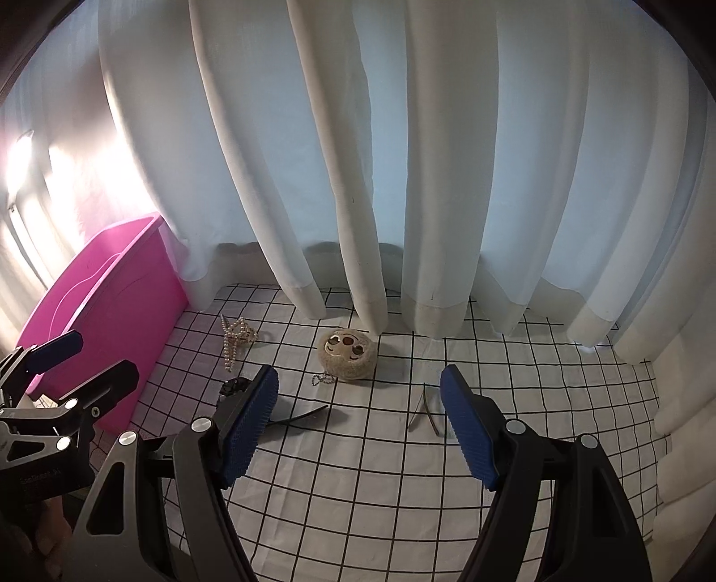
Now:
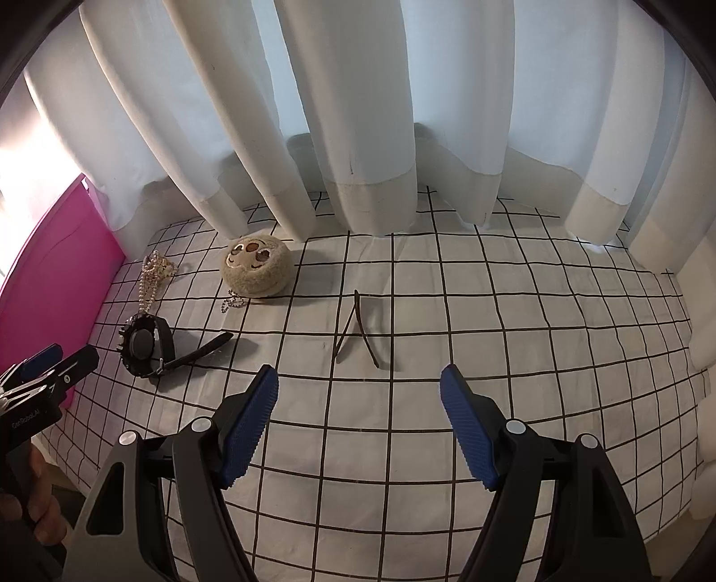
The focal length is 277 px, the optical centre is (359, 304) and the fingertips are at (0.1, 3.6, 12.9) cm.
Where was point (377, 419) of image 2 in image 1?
[435, 469]
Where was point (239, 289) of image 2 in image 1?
[336, 372]
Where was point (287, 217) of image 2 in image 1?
[372, 318]
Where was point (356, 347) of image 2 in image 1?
[422, 421]
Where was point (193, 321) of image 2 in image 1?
[283, 388]
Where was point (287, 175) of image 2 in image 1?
[379, 284]
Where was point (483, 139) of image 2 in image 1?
[524, 280]
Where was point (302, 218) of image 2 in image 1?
[382, 318]
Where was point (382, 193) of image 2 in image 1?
[447, 313]
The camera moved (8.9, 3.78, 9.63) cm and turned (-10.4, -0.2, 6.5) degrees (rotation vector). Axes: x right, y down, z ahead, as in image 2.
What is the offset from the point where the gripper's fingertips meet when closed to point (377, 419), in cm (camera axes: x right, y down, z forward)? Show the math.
Match in image 1: (435, 469)
Lens distortion: too large to triangulate
Estimated depth ≈ 18.6 cm
Right of the camera ≈ 1.3 cm
Down from the camera ≈ 8.2 cm
From the fingertips = (right, down, depth) − fingertips = (1.3, 8.2, 18.6) − (0.1, 3.6, 12.9) = (1.2, 4.6, 5.7) cm
Between the fingers? no
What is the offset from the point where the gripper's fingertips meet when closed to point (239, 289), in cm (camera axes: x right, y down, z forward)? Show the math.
Match in image 1: (336, 372)
Lens distortion: too large to triangulate
Estimated depth ≈ 23.4 cm
Right of the camera ≈ -10.9 cm
Down from the camera ≈ -1.4 cm
From the fingertips = (right, down, depth) − fingertips = (-10.9, -1.4, 23.4) − (0.1, 3.6, 12.9) = (-11.0, -5.0, 10.5) cm
Between the fingers? no
